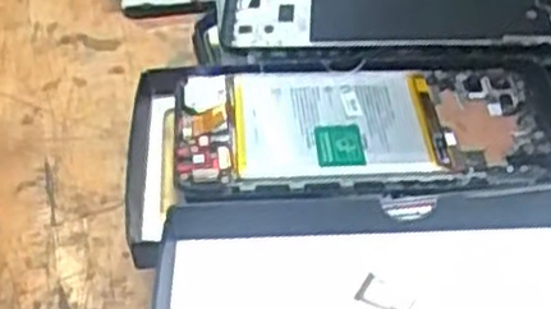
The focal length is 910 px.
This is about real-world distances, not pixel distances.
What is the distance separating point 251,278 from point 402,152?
7.8cm

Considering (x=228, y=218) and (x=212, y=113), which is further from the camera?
(x=212, y=113)

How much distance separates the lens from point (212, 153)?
1.178 feet

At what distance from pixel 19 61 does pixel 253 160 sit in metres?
0.162

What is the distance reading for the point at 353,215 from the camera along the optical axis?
12.63 inches

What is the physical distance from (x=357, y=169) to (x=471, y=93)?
0.069 meters

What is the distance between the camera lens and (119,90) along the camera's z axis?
439mm

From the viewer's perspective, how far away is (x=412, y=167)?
13.91 inches

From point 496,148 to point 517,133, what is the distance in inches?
0.52

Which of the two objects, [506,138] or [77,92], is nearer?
[506,138]

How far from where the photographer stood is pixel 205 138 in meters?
0.363

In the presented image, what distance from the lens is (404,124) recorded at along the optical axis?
0.370 metres

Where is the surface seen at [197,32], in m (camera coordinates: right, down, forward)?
(-0.039, -0.062, 0.458)

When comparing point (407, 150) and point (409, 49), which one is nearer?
point (407, 150)

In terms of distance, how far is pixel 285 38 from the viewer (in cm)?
41.1

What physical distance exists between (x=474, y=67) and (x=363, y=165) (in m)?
0.079

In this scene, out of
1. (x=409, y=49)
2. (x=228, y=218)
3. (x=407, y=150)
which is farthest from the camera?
(x=409, y=49)

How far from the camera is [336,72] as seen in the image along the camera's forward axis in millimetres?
393

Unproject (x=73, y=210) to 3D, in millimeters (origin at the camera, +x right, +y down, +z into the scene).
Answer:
(-85, 23, 385)

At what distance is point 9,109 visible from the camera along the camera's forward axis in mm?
424

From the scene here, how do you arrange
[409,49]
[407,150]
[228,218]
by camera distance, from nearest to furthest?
[228,218] < [407,150] < [409,49]

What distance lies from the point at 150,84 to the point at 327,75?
78mm

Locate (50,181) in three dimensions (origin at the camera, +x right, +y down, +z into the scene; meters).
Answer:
(-0.097, 0.012, 0.398)
